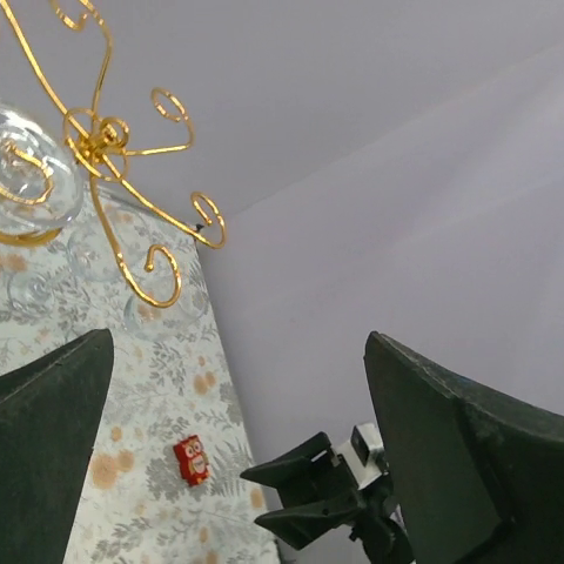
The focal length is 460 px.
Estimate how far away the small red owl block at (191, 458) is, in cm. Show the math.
True size ≈ 7.2 cm
Endpoints: (186, 438), (199, 483)
Apparent size = √((199 - 186)² + (483 - 438)²) = 47 px
Depth = focal length · true size / apparent size = 460 · 7.2 / 47 = 70.5 cm
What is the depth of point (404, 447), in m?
0.11
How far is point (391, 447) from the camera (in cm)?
12.3
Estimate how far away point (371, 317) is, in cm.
87.2
